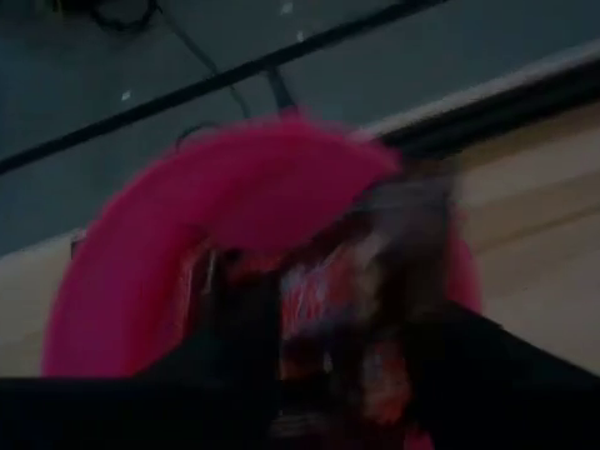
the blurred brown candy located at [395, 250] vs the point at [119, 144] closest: The blurred brown candy located at [395, 250].
